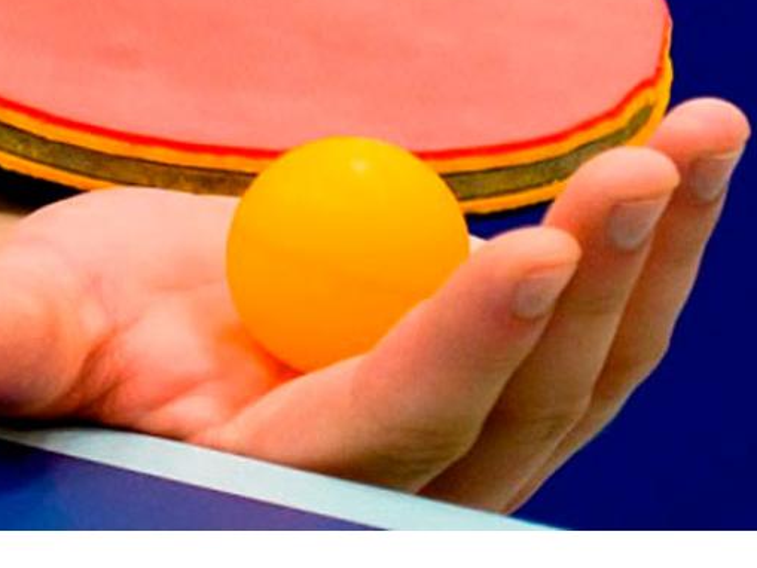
the orange ping pong ball depth = 51.8 cm.
gripper opening for the orange ping pong ball = 3.6 cm.
